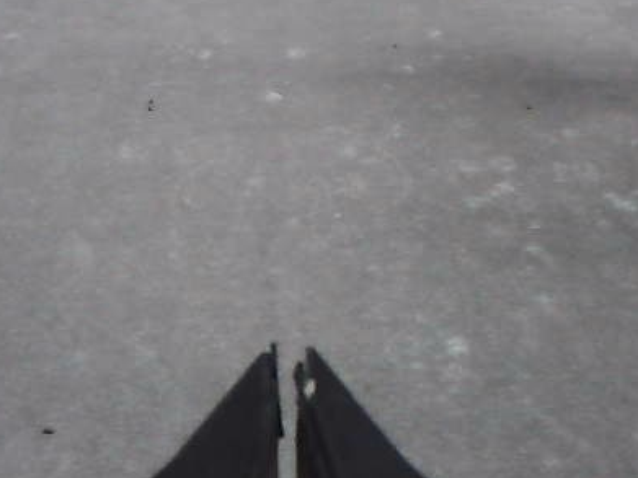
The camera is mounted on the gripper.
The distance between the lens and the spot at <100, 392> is 27 cm.
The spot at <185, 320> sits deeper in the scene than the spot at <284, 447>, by 18 cm.
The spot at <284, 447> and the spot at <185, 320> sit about 19 cm from each other.
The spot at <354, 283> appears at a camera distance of 32 cm.
